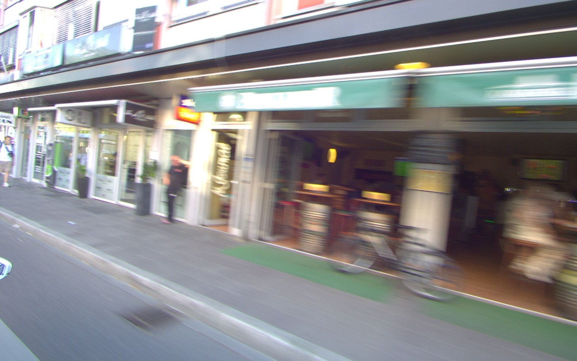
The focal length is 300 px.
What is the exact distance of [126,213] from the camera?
796 centimetres

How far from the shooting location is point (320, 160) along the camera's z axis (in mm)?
12298

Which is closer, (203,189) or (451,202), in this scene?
(203,189)

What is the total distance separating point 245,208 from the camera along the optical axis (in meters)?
6.02

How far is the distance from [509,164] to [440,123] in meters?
9.04

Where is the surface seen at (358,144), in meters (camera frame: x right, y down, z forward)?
(2.78, -1.73, 12.04)

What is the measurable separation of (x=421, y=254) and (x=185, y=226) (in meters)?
5.09

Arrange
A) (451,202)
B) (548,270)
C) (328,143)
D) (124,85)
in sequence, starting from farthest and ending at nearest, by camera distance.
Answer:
1. (328,143)
2. (451,202)
3. (124,85)
4. (548,270)

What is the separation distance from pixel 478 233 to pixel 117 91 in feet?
41.6

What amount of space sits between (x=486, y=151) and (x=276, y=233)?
8.57 meters

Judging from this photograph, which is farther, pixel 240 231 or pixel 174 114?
pixel 174 114

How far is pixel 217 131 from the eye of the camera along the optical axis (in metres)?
7.27

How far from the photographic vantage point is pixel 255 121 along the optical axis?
597cm

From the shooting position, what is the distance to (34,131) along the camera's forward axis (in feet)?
39.1

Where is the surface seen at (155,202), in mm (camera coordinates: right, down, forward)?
(-3565, 353, 7855)

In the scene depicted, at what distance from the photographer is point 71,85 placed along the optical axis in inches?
327

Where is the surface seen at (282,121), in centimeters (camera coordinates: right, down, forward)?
(-13, -127, 581)

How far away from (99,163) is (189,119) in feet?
16.6

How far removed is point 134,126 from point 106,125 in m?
2.83

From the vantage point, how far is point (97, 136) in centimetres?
949

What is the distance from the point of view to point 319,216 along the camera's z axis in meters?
5.52

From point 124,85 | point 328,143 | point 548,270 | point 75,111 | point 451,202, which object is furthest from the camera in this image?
point 328,143
